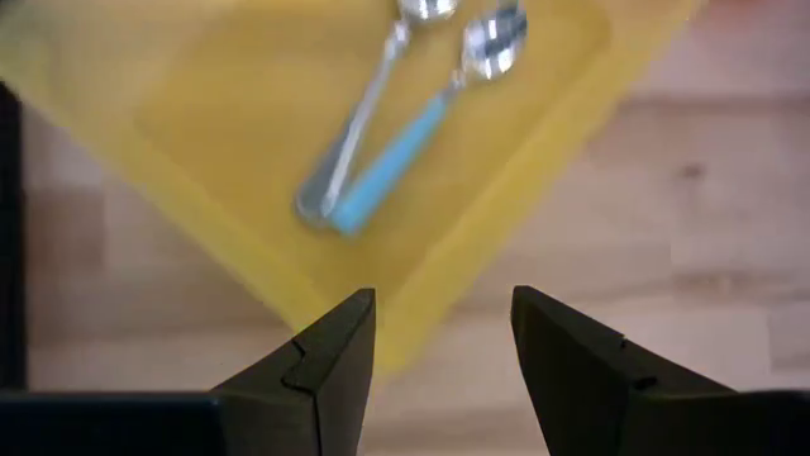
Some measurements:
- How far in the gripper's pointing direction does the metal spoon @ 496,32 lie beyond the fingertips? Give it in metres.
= 0.153
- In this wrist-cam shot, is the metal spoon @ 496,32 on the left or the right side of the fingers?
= right
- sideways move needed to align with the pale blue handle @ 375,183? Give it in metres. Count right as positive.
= -0.028
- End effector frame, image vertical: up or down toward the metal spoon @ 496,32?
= up
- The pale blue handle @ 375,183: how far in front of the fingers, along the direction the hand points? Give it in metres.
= 0.116
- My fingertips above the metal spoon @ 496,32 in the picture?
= no
